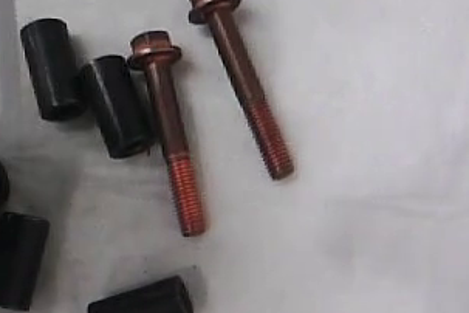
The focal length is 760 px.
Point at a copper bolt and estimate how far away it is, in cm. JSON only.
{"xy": [154, 51], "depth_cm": 26.8}
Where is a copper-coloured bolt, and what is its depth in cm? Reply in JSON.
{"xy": [215, 2], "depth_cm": 26.9}
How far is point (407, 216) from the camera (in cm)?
26.2
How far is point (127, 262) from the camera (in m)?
0.278
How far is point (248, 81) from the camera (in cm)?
26.9
